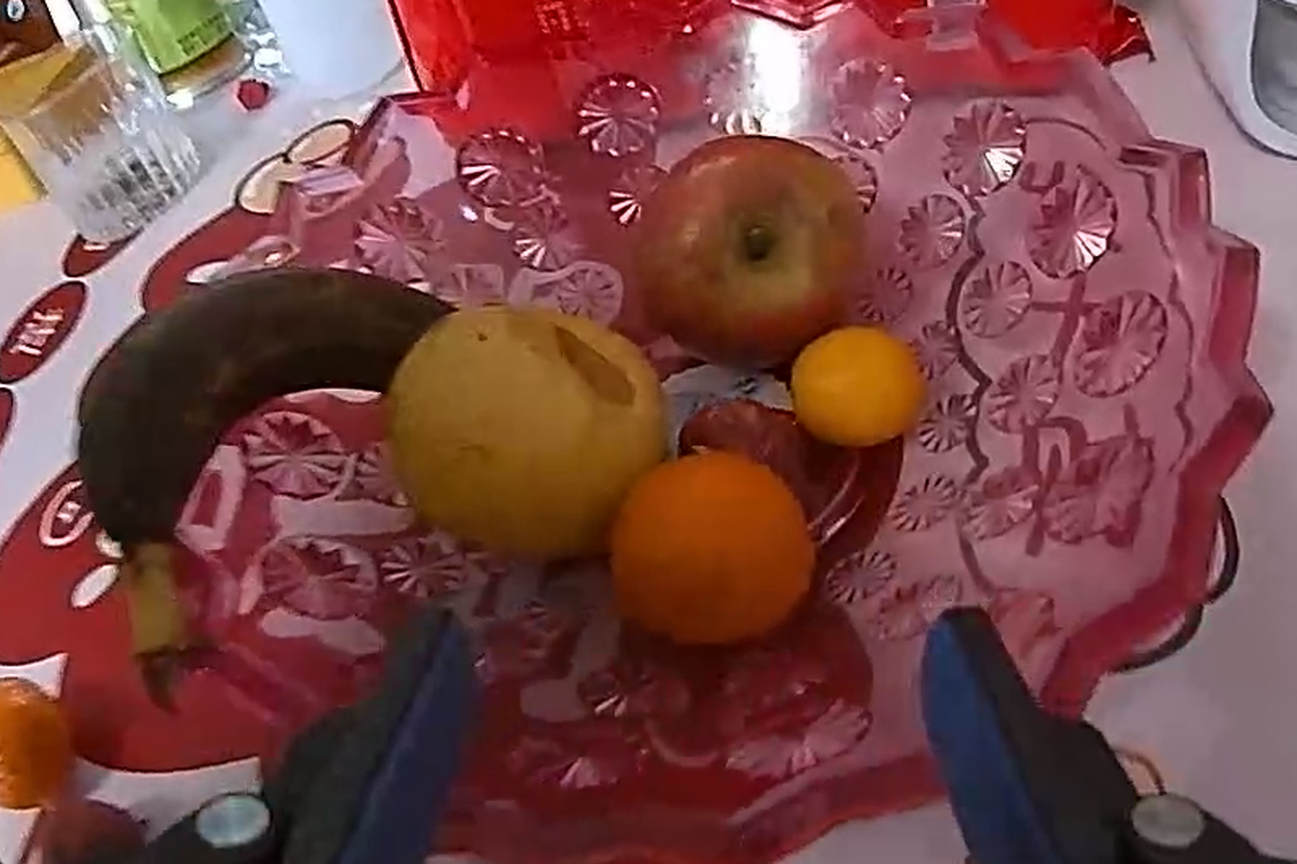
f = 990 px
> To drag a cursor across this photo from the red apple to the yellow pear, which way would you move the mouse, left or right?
Left.
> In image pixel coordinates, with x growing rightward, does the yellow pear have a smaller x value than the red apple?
Yes.
